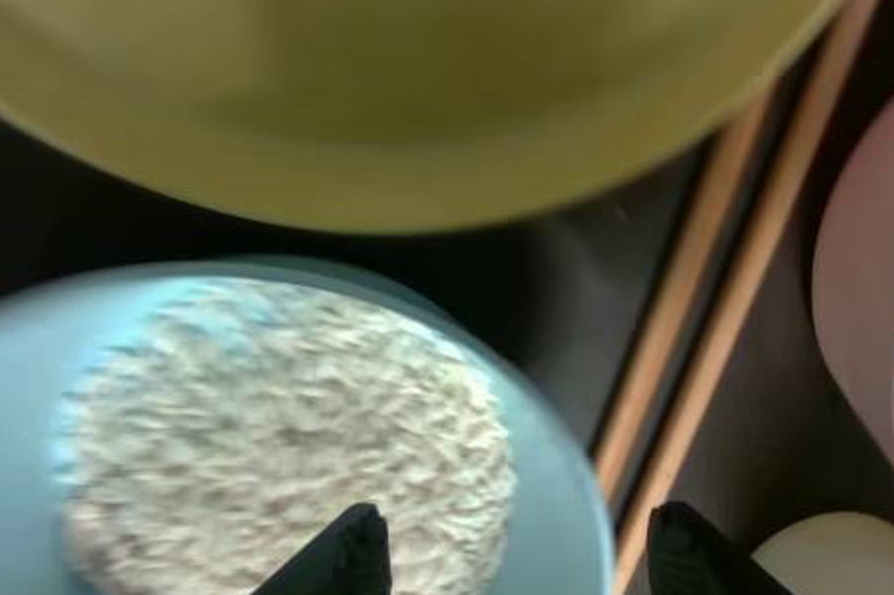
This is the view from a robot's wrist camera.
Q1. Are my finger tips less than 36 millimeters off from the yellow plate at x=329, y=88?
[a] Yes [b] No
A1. [b] No

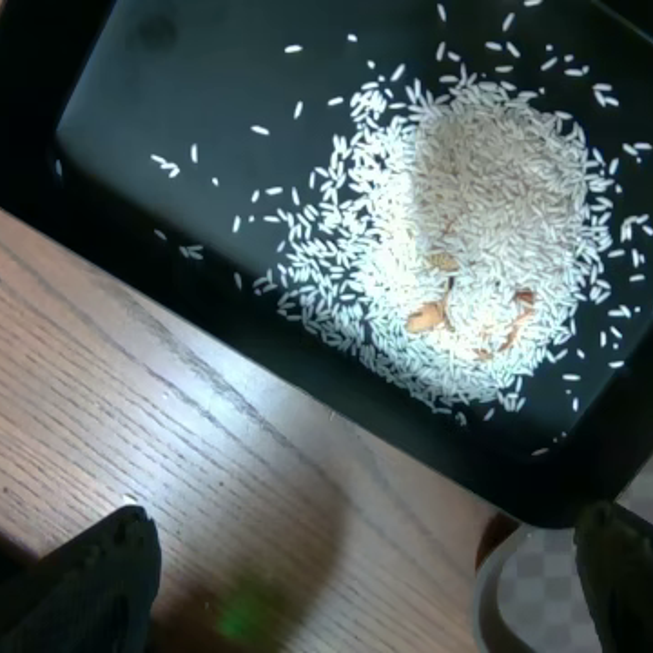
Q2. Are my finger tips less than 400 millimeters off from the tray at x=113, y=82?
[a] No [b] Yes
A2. [b] Yes

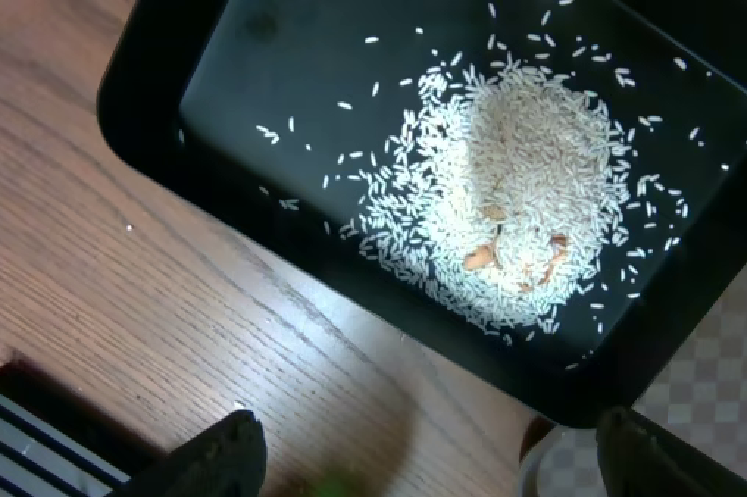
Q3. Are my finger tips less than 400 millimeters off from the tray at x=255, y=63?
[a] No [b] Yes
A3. [b] Yes

